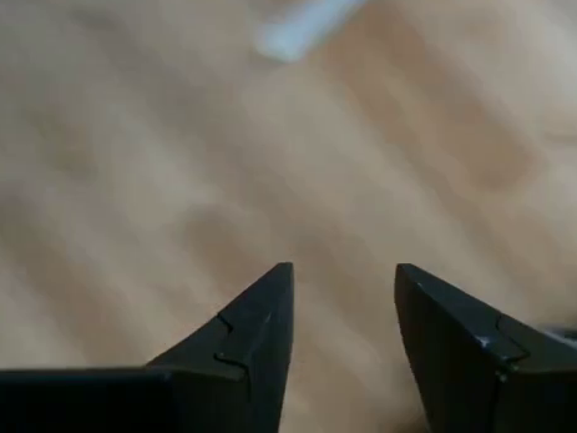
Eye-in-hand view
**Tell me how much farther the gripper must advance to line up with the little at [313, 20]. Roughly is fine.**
16 cm

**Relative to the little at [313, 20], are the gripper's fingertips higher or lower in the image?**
lower

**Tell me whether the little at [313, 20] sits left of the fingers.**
yes

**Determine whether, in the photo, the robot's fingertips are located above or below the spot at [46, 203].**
below

